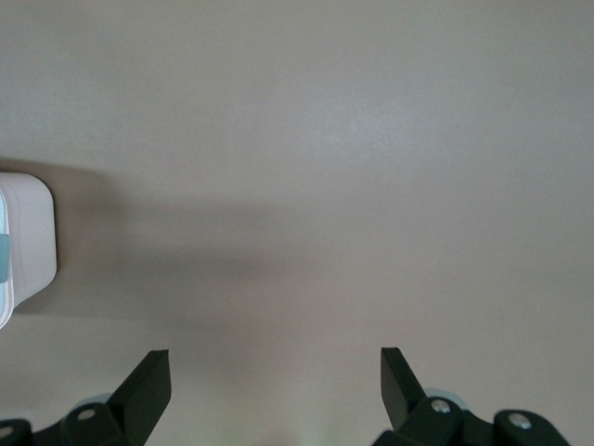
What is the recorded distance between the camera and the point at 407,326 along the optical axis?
0.61 m

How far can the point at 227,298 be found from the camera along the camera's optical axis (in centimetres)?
60.7

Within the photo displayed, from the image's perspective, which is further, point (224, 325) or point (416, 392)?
point (224, 325)

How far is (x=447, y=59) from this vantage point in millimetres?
531

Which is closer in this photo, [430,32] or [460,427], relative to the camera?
[460,427]

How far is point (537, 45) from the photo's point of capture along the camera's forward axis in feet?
1.73

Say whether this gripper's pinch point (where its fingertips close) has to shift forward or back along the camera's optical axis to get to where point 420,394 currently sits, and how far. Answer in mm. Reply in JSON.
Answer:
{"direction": "back", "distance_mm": 50}

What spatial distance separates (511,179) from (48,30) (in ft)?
2.44

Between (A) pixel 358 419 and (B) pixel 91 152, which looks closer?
(B) pixel 91 152

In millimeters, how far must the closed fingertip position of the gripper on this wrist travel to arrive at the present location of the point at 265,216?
425

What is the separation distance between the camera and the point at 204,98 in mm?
547

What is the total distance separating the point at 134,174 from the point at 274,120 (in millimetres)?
239

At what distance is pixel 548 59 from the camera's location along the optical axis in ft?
1.74

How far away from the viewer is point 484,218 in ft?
1.89

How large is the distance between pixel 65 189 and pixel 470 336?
2.355 feet

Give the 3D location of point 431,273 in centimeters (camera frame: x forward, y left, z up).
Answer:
(59.5, -21.9, -8.2)

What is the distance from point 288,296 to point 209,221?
0.593 ft

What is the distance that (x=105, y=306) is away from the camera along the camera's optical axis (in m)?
0.61

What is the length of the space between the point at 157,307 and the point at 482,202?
56.4cm

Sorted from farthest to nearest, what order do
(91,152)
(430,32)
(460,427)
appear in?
(91,152)
(430,32)
(460,427)

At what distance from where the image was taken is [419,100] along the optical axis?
54.3cm

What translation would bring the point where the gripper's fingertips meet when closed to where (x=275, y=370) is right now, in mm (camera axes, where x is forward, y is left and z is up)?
(468, 32, -197)

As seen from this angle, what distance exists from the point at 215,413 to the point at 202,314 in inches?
7.59

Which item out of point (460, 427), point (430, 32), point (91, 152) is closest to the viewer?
point (460, 427)

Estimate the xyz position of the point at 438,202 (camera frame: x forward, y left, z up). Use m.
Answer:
(0.573, -0.222, 0.036)

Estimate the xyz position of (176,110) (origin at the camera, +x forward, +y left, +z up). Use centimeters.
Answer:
(55.0, 18.8, 17.6)

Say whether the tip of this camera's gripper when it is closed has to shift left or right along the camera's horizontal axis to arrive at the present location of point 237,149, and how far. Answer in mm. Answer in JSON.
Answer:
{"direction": "left", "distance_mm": 86}
